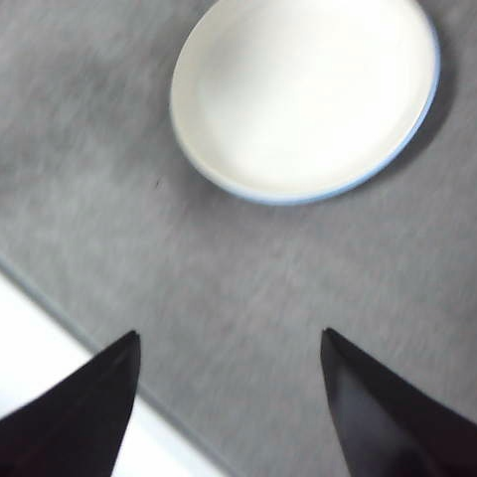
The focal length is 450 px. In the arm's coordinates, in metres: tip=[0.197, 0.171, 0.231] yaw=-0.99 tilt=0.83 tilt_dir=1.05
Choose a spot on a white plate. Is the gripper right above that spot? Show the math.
White plate: pixel (298, 94)
Where the gripper would land: (363, 380)
Error right in the picture ≈ -0.029 m
Error up in the picture ≈ 0.224 m
Picture right, in the arm's axes = (cos(yaw), sin(yaw)) = (cos(-0.99), sin(-0.99)) = (0.549, -0.836)
Picture up, in the arm's axes = (-sin(yaw), cos(yaw)) = (0.836, 0.549)
Move = error right · picture right + error up · picture up = -0.029 · (0.549, -0.836) + 0.224 · (0.836, 0.549) = (0.171, 0.147) m
New position = tip + move = (0.197, 0.171) + (0.171, 0.147) = (0.368, 0.318) m
Distance to move = √(0.171² + 0.147²) = 0.225 m
Lined up (within 0.02 m)? 0.225 ≥ 0.02, so no
